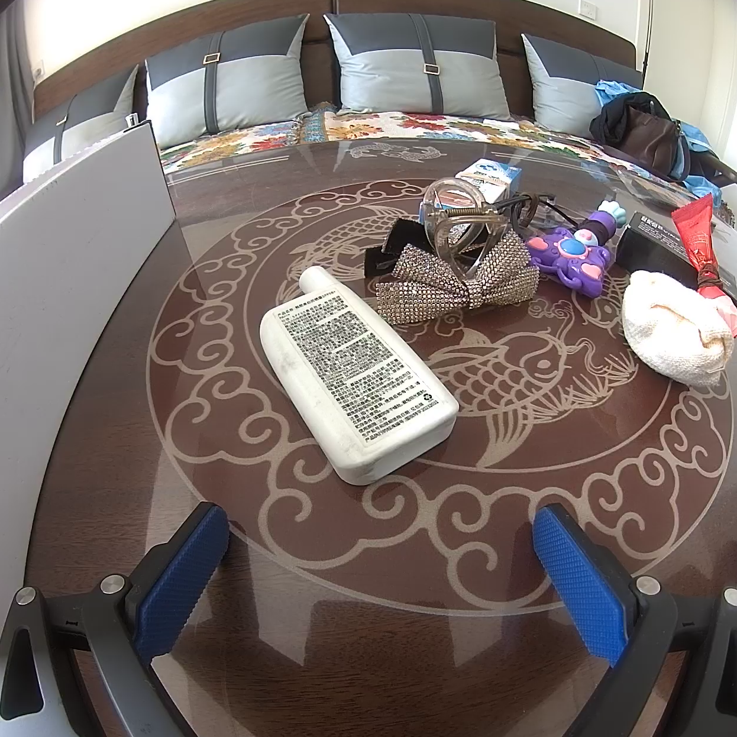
### After img = np.fliplr(img), which side of the white bottle at 354,371 is the purple toy on, right or left?
a) right
b) left
b) left

### If the wrist camera were rolled a half turn about its viewing axis before the shot, which side of the purple toy would the rhinestone bow appear on, right or left?
a) right
b) left
a) right

### If you spun the picture half a turn, which of the purple toy or the white bottle at 354,371 would sit lower in the frame?
a) the purple toy
b) the white bottle
a) the purple toy

